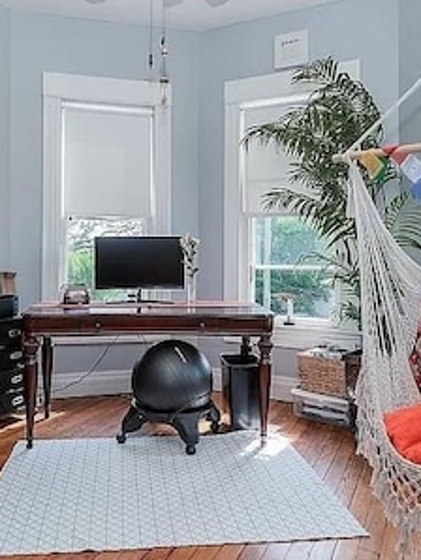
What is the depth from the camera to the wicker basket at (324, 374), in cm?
348.6
